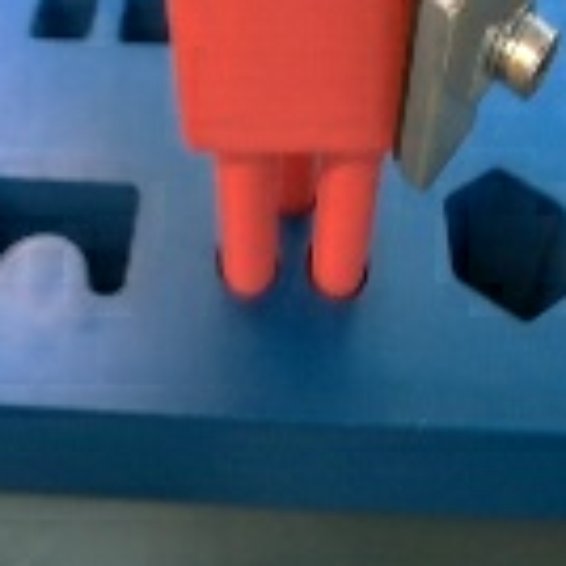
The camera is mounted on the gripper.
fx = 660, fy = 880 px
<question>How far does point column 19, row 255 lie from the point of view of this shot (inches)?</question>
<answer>8 in</answer>
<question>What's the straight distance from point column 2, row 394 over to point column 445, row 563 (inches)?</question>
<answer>5 in</answer>
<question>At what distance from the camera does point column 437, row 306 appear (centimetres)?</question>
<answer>19 cm</answer>
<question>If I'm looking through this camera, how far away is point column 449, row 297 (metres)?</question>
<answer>0.19 m</answer>
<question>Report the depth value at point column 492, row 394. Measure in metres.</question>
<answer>0.18 m</answer>
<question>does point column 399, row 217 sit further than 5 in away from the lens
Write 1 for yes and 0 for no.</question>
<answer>1</answer>
